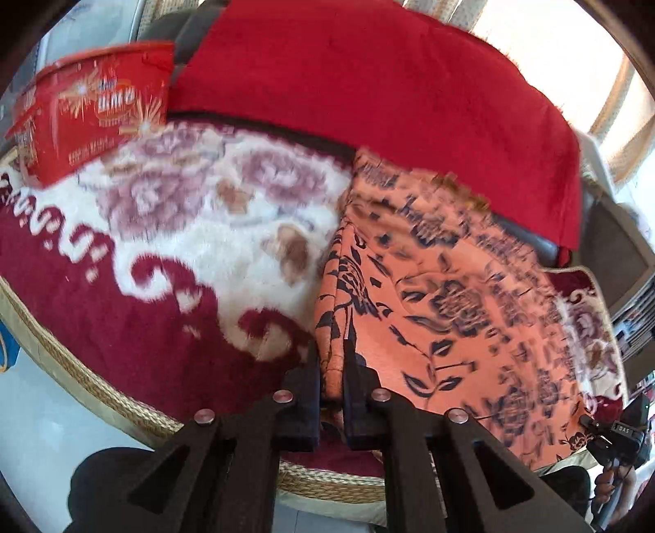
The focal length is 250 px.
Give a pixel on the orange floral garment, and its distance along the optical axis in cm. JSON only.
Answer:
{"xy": [471, 295], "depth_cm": 25.2}

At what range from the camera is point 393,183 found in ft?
1.216

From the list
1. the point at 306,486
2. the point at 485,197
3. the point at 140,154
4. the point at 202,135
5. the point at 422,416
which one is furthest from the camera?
the point at 485,197

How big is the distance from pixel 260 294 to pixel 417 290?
15.5 cm

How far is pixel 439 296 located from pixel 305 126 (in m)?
0.420

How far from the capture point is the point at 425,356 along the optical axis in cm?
19.8

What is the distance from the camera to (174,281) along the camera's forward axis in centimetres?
17.7

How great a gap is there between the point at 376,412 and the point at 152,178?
1.072 feet

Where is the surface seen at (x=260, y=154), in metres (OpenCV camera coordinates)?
(-0.096, -0.183, 0.326)

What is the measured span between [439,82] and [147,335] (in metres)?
0.685

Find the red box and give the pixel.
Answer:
(94, 110)

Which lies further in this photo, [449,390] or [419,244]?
[419,244]

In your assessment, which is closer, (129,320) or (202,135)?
(129,320)

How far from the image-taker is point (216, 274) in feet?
0.645

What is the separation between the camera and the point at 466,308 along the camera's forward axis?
0.239 m

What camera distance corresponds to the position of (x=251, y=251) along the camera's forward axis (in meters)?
0.225

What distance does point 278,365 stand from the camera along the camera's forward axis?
0.177 metres

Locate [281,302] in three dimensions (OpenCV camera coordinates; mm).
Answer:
(-38, 19, 210)

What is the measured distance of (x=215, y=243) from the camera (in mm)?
212
